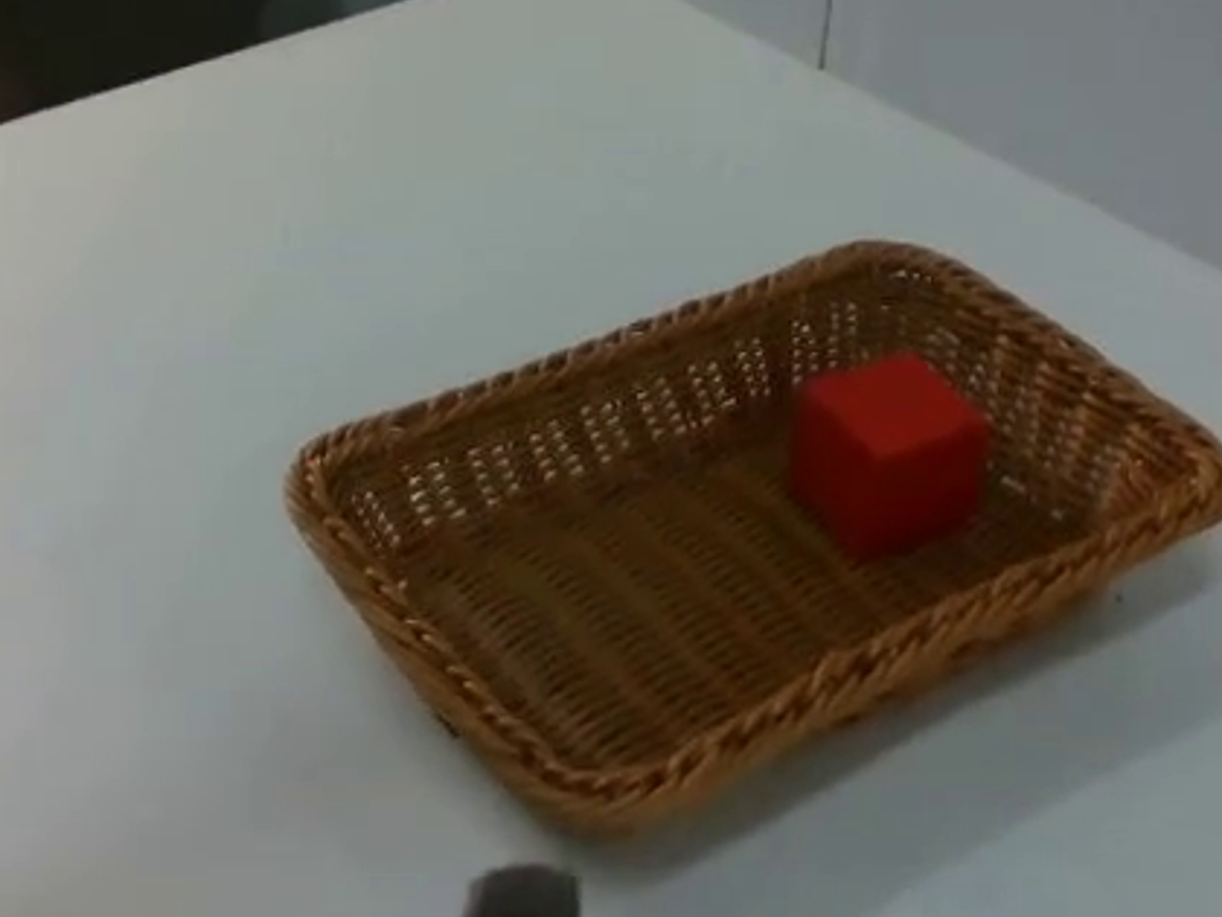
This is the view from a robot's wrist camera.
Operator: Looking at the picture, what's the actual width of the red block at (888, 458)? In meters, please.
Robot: Best guess: 0.074 m.
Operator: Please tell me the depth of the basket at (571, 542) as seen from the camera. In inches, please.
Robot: Around 25.5 in.
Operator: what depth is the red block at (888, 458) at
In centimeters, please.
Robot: Close to 60.7 cm.
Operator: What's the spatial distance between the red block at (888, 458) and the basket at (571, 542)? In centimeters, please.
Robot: Around 11.9 cm, point to point.
